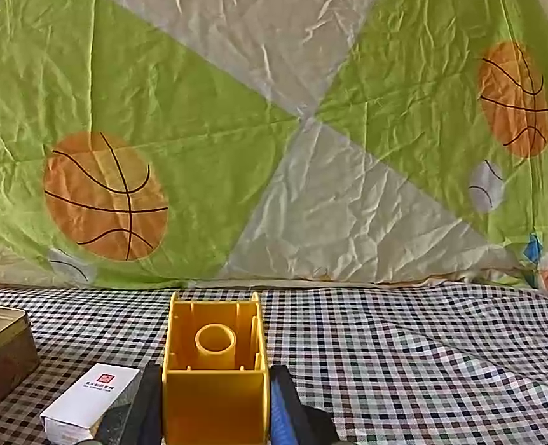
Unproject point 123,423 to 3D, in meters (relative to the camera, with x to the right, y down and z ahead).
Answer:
(-0.034, 0.046, 0.077)

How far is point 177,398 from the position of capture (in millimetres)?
101

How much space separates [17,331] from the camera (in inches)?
10.59

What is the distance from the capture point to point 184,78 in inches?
16.26

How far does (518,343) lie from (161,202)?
1.405ft

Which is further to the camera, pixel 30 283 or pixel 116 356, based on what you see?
pixel 30 283

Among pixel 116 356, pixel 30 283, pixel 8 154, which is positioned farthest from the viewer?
pixel 30 283

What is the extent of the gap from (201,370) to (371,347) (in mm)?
282

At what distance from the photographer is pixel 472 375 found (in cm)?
29.6

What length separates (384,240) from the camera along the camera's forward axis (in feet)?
1.541

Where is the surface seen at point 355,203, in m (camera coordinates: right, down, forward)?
(0.097, -0.024, 0.459)

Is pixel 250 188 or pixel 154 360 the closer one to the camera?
pixel 154 360

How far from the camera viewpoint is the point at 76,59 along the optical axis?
1.284 feet

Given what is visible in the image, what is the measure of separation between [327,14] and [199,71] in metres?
0.167

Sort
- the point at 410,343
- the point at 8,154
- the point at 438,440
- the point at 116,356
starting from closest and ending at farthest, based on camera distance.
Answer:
the point at 438,440 < the point at 116,356 < the point at 410,343 < the point at 8,154

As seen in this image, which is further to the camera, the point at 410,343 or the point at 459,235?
the point at 459,235

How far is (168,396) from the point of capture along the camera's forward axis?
0.329 ft

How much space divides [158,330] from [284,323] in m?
0.131

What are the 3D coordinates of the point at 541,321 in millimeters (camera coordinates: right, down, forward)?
(325, 101, 375)

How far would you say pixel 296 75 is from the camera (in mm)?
426

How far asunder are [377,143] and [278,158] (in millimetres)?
121

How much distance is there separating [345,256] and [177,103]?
0.266m

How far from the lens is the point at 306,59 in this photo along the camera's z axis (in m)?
0.424
